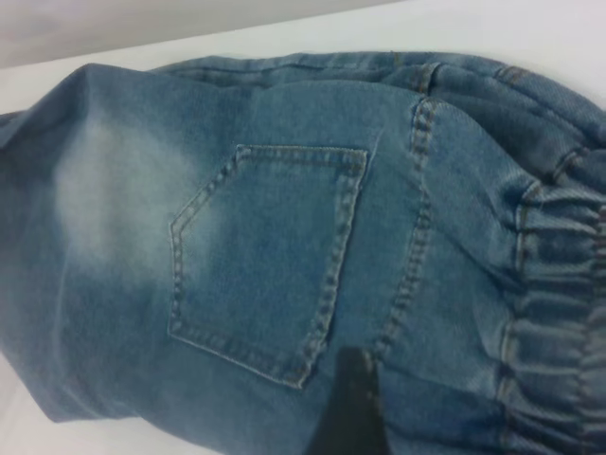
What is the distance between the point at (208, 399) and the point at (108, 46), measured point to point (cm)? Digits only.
45.9

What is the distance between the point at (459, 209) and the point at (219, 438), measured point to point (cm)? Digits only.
16.1

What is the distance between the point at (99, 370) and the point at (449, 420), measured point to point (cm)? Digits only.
23.2

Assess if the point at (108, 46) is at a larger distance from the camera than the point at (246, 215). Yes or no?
Yes

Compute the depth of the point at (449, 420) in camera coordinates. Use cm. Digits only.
19.6

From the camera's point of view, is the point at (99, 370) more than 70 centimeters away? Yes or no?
No

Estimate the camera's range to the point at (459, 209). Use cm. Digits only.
21.8

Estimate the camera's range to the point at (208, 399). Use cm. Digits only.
29.4

